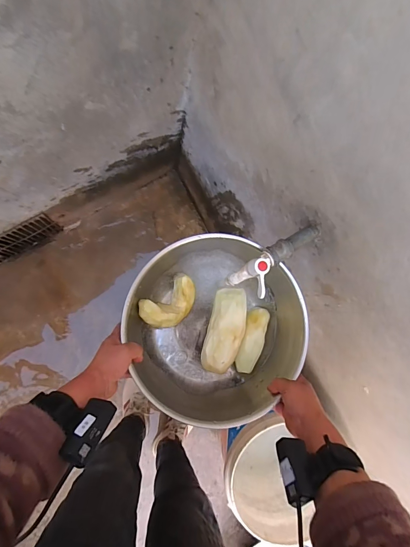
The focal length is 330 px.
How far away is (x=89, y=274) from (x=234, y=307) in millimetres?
711

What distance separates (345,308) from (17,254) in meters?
0.982

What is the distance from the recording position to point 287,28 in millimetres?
396

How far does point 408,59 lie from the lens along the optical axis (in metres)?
0.292

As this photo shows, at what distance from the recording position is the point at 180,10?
20.81 inches

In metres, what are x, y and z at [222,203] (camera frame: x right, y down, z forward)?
(0.046, -0.189, 0.898)

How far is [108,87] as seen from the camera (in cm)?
59.9

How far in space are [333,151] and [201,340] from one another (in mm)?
368

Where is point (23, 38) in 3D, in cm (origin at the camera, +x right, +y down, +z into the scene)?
(-23.4, -30.2, 42.9)

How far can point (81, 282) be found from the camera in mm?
1125

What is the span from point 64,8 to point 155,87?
0.855 ft

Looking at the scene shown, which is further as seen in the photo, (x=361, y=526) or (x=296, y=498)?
(x=296, y=498)

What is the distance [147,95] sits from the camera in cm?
68.0

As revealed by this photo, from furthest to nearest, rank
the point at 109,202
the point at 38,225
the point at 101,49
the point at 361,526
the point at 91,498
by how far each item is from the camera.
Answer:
the point at 109,202 > the point at 38,225 > the point at 91,498 > the point at 101,49 > the point at 361,526

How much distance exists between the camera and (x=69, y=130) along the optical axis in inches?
25.46

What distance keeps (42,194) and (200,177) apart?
41.7 cm

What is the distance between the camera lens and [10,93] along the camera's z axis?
0.493 metres

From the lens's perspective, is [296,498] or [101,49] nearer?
[296,498]

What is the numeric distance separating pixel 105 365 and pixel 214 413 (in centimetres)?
25.7

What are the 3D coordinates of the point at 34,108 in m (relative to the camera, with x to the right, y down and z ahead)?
(-0.282, -0.271, 0.547)

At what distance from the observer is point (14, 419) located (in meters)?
0.346

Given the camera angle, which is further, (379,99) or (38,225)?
(38,225)

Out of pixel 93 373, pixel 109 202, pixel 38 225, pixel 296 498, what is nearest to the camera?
pixel 296 498
